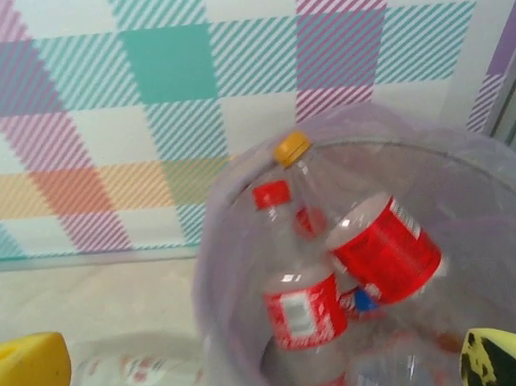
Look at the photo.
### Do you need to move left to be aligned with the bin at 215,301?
Yes

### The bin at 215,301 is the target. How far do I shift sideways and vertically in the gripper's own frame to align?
Left by 0.029m; down by 0.108m

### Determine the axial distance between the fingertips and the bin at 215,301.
~0.143m

